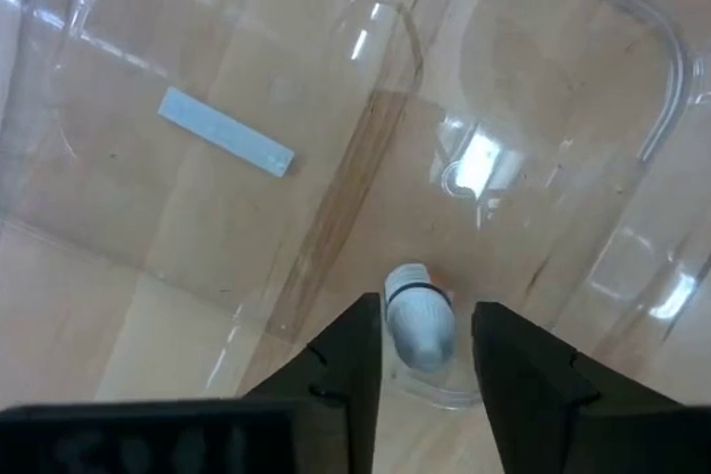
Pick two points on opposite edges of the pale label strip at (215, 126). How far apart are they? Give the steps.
Real span ≈ 4.1 cm
Edge pixels: (163, 99), (288, 165)
Span in pixels = √((288 − 163)² + (165 − 99)²) = 141 px
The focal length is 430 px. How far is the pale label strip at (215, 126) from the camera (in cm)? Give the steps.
Depth = focal length × real span / span in pixels = 430 × 4.1 / 141 = 12.5 cm
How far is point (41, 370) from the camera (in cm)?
14.2
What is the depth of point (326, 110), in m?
0.13
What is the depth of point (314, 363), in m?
0.07
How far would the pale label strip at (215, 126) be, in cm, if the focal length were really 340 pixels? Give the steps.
Depth = focal length × real span / span in pixels = 340 × 4.1 / 141 = 9.9 cm
